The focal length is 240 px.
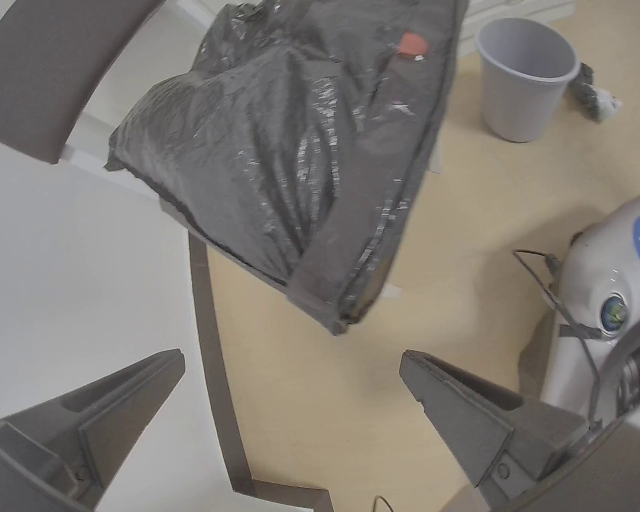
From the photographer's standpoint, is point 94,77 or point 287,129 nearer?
point 287,129

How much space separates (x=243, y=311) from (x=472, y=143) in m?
0.846

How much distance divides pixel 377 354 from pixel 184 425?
57.8cm

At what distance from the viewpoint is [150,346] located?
0.555 meters

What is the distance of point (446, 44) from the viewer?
0.431 feet

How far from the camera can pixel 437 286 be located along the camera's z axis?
53.2 centimetres

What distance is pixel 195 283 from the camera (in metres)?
0.793

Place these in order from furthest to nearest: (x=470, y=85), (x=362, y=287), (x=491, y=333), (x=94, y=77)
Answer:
(x=470, y=85), (x=491, y=333), (x=94, y=77), (x=362, y=287)

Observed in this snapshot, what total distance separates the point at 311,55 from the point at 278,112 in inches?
2.58

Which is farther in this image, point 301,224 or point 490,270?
point 490,270

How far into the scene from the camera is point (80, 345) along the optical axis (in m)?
0.320

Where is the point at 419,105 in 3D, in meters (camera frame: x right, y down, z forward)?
(0.060, -0.086, 0.120)

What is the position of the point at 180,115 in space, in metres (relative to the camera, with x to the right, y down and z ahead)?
(-0.122, -0.124, 0.167)

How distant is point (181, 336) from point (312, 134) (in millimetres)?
760

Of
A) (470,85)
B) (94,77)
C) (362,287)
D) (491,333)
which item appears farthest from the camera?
(470,85)

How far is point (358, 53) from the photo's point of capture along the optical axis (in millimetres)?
134

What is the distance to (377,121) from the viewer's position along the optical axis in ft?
0.402

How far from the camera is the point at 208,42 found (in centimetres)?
28.5

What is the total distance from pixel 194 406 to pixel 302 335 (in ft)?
1.321

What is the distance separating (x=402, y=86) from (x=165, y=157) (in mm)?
191

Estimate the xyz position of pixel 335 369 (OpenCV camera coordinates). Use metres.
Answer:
(0.045, 0.298, 0.602)

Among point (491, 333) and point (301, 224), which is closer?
point (301, 224)

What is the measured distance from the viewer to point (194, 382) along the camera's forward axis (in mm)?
635
